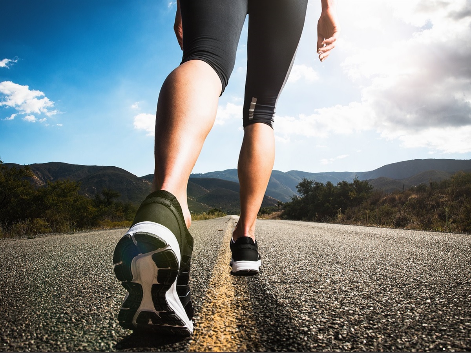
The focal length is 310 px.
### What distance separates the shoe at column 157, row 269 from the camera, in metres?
Along the camera's viewing axis, the shoe at column 157, row 269 is 0.537 m out.

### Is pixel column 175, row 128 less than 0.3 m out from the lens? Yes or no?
no

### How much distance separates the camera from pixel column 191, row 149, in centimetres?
Along the camera's viewing axis, pixel column 191, row 149 is 64.9 cm out.

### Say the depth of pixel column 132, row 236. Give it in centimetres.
Pixel column 132, row 236 has a depth from the camera of 52.5 cm.

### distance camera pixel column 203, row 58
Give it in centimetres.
Pixel column 203, row 58 is at a depth of 77.6 cm.

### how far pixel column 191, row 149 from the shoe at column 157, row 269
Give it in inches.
The estimated distance from the shoe at column 157, row 269 to pixel column 191, row 149 is 9.9 in.

